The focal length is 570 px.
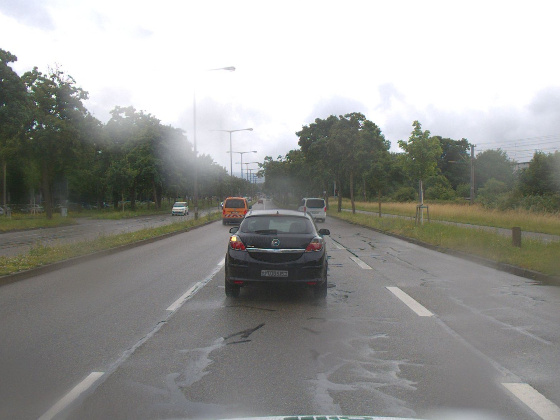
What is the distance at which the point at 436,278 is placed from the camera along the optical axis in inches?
476

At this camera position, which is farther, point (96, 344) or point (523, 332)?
point (523, 332)

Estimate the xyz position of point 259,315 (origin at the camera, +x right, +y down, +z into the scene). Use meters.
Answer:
(-0.29, 1.45, 8.20)

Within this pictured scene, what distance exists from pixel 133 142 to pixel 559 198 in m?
55.0

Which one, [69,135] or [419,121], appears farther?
[69,135]

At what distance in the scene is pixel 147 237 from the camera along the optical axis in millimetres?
21664

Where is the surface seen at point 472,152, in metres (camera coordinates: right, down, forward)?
(26.79, -7.67, 77.93)

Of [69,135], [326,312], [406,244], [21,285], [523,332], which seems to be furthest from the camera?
[69,135]

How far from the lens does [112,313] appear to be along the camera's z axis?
307 inches

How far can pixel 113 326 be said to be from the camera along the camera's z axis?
701cm

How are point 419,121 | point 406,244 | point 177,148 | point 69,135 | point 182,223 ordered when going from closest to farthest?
point 406,244, point 419,121, point 182,223, point 69,135, point 177,148

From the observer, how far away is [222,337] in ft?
26.8

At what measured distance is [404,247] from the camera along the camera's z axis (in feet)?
66.7

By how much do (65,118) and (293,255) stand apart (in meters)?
41.3

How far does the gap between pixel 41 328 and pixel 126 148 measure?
72.3 meters

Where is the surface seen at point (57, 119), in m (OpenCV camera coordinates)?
(-17.21, -6.67, 44.32)

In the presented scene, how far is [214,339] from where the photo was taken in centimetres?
817

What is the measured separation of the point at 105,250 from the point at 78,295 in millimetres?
7069

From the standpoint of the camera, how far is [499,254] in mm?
15331

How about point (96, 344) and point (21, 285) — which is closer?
point (96, 344)

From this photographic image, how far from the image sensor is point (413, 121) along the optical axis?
95.3ft

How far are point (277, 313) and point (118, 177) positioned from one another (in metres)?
63.1

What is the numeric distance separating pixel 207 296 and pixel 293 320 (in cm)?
177
